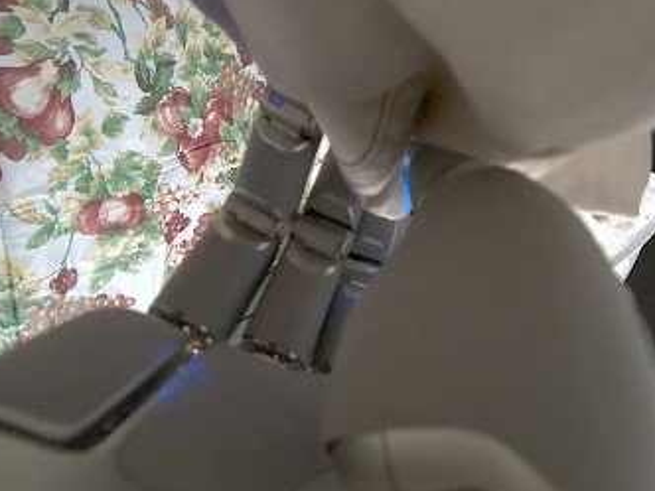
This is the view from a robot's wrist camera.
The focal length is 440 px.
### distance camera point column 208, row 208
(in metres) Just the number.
0.832

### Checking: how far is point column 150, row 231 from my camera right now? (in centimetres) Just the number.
75.8

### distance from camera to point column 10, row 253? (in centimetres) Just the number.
61.5

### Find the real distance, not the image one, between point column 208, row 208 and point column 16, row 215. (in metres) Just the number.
0.283

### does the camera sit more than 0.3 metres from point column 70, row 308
Yes.

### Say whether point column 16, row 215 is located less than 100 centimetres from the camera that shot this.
Yes.

